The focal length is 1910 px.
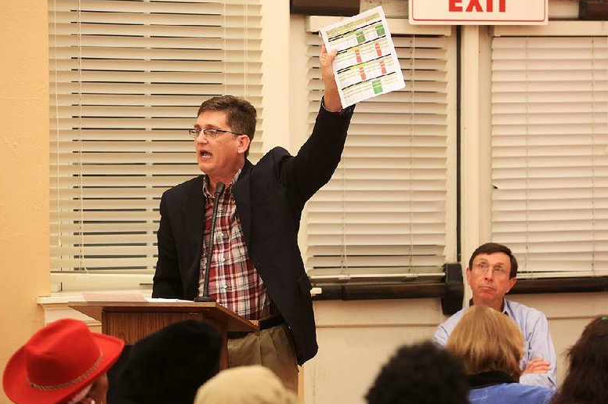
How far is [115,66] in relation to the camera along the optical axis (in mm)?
9775

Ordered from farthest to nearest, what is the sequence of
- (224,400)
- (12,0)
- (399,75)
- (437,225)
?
(437,225) → (12,0) → (399,75) → (224,400)

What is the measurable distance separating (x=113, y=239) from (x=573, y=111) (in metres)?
2.76

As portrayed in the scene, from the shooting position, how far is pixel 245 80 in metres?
9.91

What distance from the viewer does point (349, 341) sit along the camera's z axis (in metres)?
10.3

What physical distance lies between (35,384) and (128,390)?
70 cm

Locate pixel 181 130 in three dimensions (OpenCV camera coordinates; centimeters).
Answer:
(-64, -37, 989)

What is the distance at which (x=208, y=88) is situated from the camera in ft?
32.6

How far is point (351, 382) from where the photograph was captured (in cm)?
1031

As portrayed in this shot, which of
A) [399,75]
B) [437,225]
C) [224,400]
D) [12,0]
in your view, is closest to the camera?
[224,400]

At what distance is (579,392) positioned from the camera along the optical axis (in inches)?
183

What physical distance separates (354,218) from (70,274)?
5.65 ft

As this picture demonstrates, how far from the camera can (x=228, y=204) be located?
697 centimetres

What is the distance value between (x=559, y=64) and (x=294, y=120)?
1584mm

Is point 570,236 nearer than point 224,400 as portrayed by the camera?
No

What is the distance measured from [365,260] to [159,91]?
1538mm

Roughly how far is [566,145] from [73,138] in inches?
112

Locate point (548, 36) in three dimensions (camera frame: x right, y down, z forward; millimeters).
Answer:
(1372, -929, 10694)

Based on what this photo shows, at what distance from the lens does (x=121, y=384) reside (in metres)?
4.04

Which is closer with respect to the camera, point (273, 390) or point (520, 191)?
point (273, 390)

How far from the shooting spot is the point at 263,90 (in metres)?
9.89

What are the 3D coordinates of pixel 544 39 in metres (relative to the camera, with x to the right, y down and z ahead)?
(1.35, -0.91, 10.69)

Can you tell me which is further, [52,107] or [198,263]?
[52,107]
